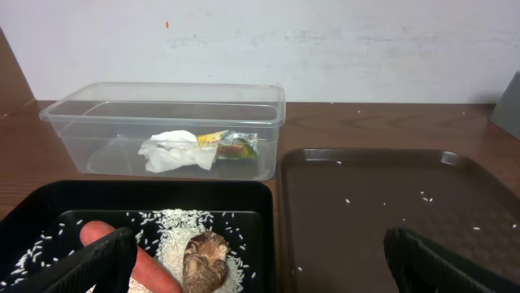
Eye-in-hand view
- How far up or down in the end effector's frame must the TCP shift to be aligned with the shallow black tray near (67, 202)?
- down 12.7 cm
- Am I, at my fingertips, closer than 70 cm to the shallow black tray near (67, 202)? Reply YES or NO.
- YES
